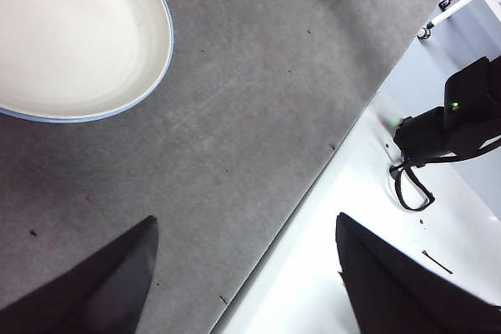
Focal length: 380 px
When the green light at column 454, row 105 and the white plate at column 59, row 26 are compared by distance to the fingertips, the closer is the white plate.
